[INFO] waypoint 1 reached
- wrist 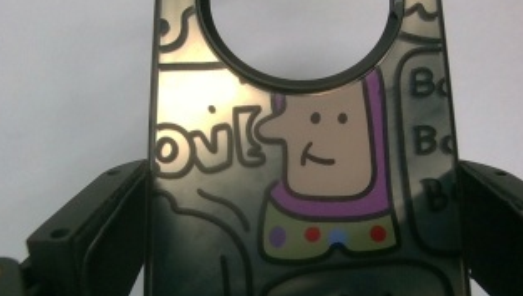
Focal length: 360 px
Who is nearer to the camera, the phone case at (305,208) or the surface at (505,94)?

The phone case at (305,208)

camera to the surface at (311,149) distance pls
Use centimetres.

8.1 cm

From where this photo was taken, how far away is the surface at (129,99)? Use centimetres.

16.5 cm

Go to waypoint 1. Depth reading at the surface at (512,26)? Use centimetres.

20.4 cm

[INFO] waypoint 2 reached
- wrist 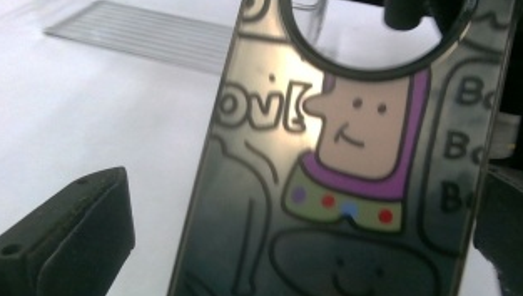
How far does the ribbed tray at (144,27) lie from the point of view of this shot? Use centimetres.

36.2 cm

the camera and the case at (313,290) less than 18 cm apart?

Yes

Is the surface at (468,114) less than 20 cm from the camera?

Yes

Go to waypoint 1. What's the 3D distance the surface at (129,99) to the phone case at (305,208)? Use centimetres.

11.6 cm

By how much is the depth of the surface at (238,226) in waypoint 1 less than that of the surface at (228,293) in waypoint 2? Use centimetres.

2.8 cm

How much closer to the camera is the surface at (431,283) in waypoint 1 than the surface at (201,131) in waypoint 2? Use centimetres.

18.3 cm

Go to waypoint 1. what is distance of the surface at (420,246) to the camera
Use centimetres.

7.9 cm

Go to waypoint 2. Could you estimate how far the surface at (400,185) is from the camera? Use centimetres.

10.0 cm

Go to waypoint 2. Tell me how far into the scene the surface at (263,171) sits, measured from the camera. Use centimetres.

11.0 cm

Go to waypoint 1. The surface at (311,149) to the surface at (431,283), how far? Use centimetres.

3.9 cm

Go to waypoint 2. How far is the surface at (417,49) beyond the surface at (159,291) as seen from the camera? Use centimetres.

23.2 cm

